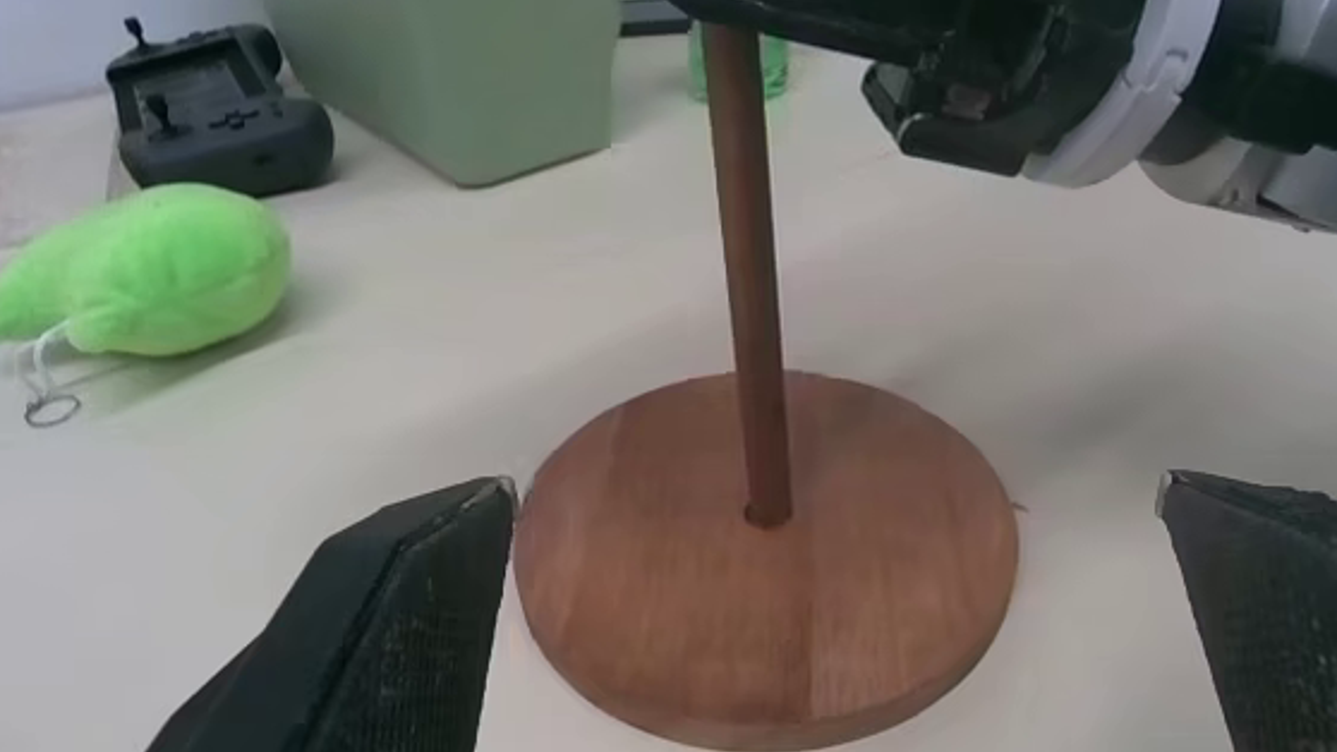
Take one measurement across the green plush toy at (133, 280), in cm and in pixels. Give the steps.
Actual size ~ 5.8 cm
Edges: (98, 209), (170, 356)
Size in pixels = sqrt((170 - 98)**2 + (356 - 209)**2) = 164 px
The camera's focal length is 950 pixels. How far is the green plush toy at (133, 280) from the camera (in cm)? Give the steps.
Distance from the camera = focal length * actual size / size in pixels = 950 * 5.8 / 164 = 33.6 cm
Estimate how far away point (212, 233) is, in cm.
32.8
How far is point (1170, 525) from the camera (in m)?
0.103
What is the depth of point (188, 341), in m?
0.329
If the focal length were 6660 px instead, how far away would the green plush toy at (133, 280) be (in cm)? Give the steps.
Distance from the camera = focal length * actual size / size in pixels = 6660 * 5.8 / 164 = 235.5 cm
